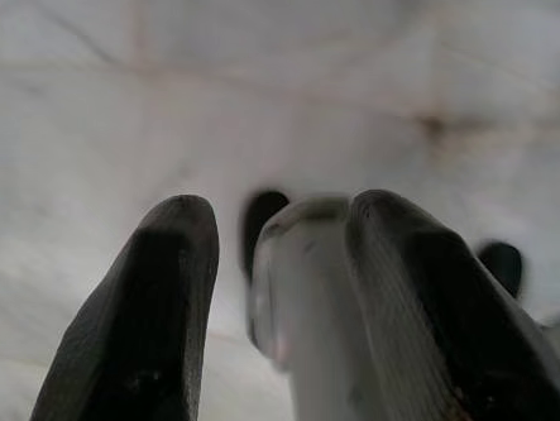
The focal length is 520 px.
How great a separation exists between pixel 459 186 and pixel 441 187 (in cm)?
2.3

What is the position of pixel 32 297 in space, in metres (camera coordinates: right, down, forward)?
(-0.330, 0.116, 0.669)

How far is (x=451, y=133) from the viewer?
66.5cm

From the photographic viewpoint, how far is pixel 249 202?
2.173 ft

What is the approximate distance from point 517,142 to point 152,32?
1.627 ft

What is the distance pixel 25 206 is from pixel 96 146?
4.99 inches

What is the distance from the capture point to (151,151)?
654mm

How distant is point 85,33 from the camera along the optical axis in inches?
26.10

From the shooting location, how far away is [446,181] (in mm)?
668

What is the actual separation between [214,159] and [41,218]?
24.4 centimetres

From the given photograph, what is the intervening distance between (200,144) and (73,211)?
19.0 cm

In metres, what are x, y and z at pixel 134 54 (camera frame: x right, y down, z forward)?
(-0.192, -0.205, 0.653)

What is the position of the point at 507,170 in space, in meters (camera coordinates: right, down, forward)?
(0.289, -0.053, 0.675)

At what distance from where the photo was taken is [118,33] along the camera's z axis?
65.8 centimetres

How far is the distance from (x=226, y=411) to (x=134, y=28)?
0.52m

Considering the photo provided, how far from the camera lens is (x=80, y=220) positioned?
26.02 inches

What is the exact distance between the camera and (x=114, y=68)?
0.65 m

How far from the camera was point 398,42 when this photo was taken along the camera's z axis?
66.3 cm
